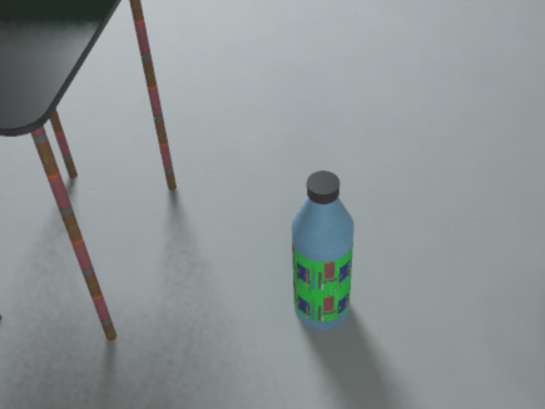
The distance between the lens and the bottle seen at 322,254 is 28 inches.
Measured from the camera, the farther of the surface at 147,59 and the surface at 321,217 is the surface at 147,59.
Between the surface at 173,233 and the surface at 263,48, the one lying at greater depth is the surface at 263,48.
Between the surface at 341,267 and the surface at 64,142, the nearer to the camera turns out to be the surface at 341,267.
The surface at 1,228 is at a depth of 36 inches.
